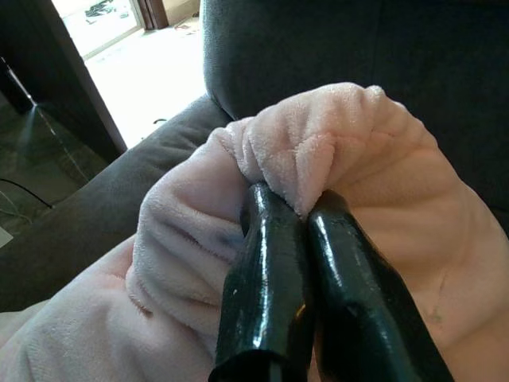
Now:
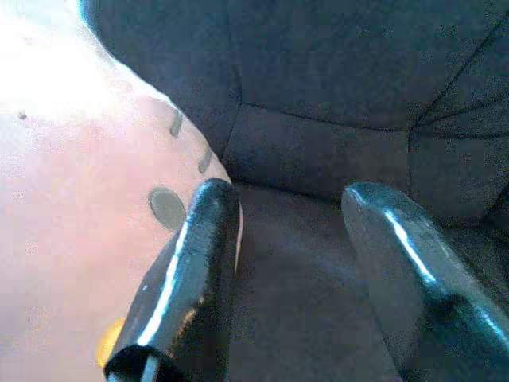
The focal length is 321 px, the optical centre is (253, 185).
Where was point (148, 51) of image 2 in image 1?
hidden
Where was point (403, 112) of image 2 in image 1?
out of view
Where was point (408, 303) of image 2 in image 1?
on the gripper
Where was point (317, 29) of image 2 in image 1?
[487, 116]
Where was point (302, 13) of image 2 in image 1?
[471, 100]
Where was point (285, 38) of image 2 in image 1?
[444, 122]
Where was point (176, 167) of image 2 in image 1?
hidden
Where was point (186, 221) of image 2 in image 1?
on the gripper
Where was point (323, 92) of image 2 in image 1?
[480, 179]
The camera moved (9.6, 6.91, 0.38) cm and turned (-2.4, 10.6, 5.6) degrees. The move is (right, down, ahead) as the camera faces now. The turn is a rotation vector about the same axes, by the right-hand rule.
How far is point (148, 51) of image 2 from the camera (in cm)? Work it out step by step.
Match in image 1: hidden, so can't triangulate
Depth ≈ 41.8 cm
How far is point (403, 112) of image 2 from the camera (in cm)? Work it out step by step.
Match in image 1: out of view, so can't triangulate
Depth ≈ 38.2 cm
